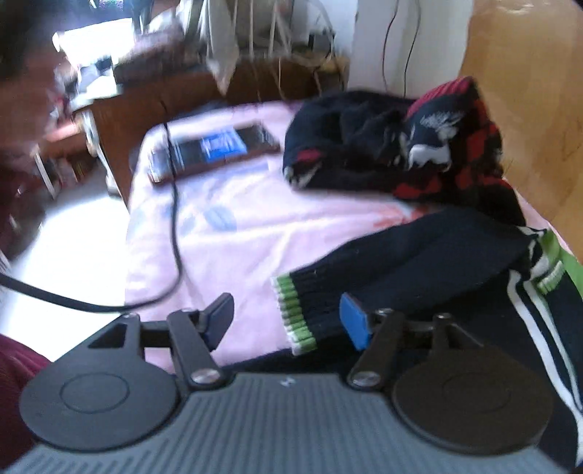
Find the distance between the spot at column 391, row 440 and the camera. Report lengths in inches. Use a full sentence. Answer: The distance between the lens and the spot at column 391, row 440 is 1.4 in.
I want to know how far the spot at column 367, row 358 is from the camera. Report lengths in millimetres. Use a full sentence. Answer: The spot at column 367, row 358 sits 62 mm from the camera.
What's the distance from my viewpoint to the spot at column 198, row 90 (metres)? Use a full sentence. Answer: From where the picture was taken, the spot at column 198, row 90 is about 0.663 m away.
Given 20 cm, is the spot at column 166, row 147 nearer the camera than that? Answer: No.
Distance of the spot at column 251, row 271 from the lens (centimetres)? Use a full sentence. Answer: The spot at column 251, row 271 is at a depth of 23.5 cm.
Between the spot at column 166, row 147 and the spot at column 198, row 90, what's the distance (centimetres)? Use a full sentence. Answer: The actual distance between the spot at column 166, row 147 and the spot at column 198, row 90 is close to 39.0 cm.
